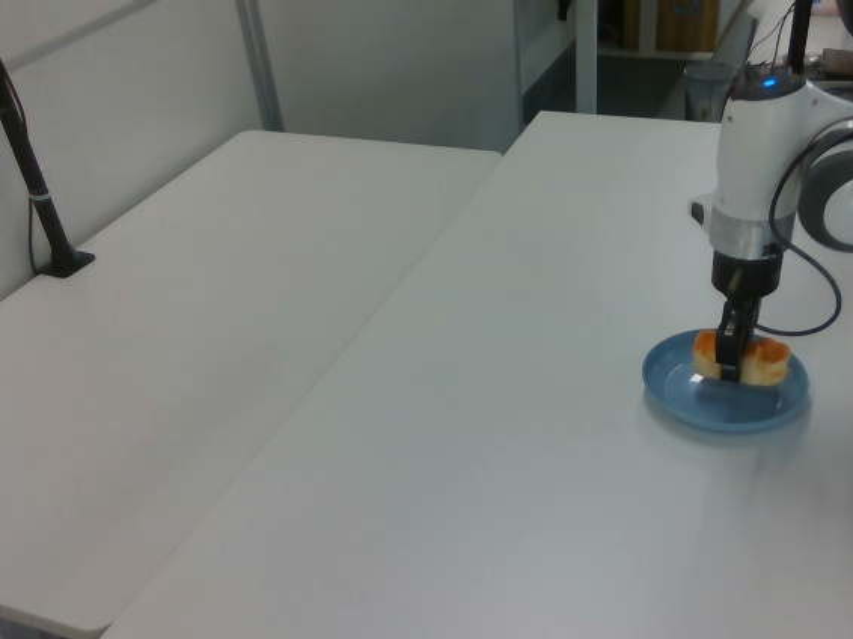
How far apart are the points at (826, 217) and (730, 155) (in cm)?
13.0
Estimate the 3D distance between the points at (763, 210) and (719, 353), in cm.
18.2
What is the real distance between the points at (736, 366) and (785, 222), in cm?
19.5
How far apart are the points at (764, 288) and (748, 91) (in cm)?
22.0
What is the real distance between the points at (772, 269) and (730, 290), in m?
0.050
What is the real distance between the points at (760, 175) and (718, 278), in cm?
14.2
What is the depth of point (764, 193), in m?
0.934
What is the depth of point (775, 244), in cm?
96.8
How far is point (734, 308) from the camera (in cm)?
102.7
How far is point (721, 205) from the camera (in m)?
0.967
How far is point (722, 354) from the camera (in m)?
1.061
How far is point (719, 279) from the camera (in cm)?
102.3
